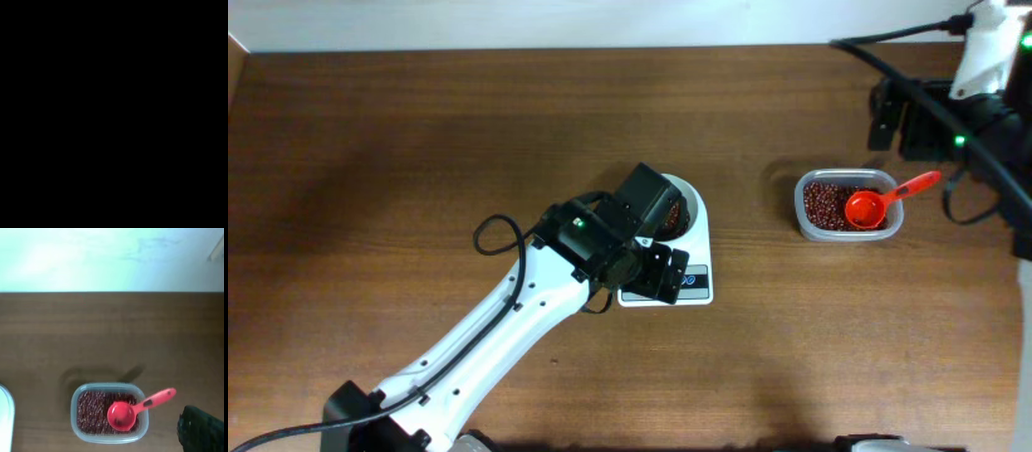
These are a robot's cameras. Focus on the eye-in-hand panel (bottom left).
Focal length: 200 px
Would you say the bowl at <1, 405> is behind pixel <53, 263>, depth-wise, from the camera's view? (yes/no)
no
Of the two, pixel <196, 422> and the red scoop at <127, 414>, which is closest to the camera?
pixel <196, 422>
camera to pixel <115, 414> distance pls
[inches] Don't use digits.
eighteen inches
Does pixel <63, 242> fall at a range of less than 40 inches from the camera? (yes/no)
yes
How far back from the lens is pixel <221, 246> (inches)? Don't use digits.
twenty-one inches
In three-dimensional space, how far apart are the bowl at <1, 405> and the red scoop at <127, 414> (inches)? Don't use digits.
eleven inches
